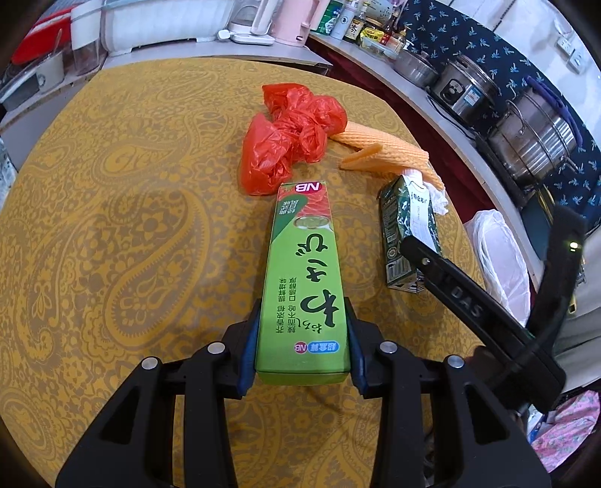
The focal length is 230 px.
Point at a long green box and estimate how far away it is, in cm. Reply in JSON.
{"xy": [304, 277], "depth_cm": 11.4}
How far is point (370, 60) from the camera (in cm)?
63.3
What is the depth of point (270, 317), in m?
0.100
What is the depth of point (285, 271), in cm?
11.8
